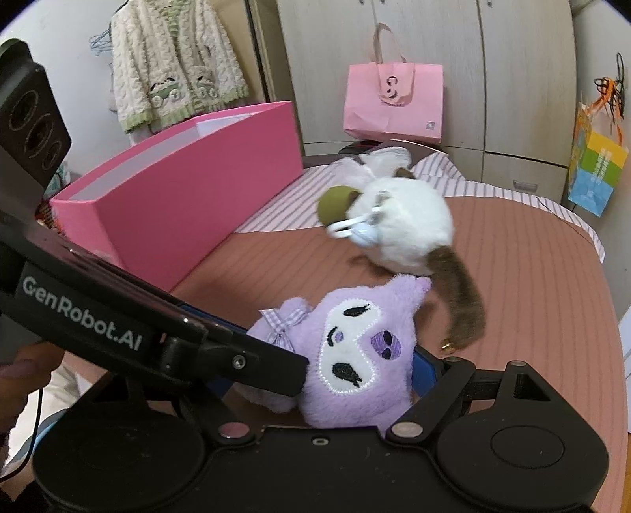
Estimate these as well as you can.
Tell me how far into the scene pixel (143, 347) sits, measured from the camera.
6.1 centimeters.
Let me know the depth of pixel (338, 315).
12.4 centimeters.
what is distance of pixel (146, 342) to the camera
6.1 centimeters.
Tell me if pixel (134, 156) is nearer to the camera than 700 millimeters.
Yes.
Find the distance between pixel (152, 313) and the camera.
6.1 centimeters.
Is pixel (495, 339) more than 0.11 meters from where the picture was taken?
Yes.
